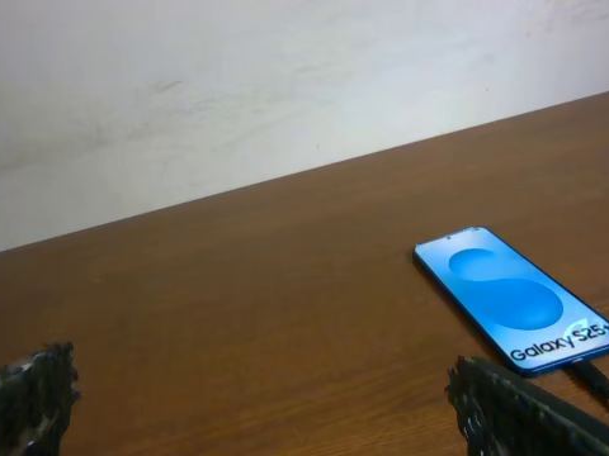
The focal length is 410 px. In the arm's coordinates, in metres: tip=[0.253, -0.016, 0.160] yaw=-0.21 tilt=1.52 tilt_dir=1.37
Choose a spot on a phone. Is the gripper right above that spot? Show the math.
Phone: at (547, 331)
Going straight down, the gripper lands: below the picture
Offset right in the picture ~ 0.157 m
Offset up in the picture ~ 0.144 m
Picture right, in the arm's axes = (cos(yaw), sin(yaw)) = (cos(-0.21), sin(-0.21)) = (0.978, -0.208)
Picture up, in the arm's axes = (-sin(yaw), cos(yaw)) = (0.208, 0.978)
Move = offset right * picture right + offset up * picture up = 0.157 * (0.978, -0.208) + 0.144 * (0.208, 0.978) = (0.183, 0.108) m
Target = tip + move = (0.253, -0.016) + (0.183, 0.108) = (0.436, 0.092) m
Distance to move = sqrt(0.183**2 + 0.108**2) = 0.212 m
Lined up (within 0.02 m)? 0.212 >= 0.02, so no
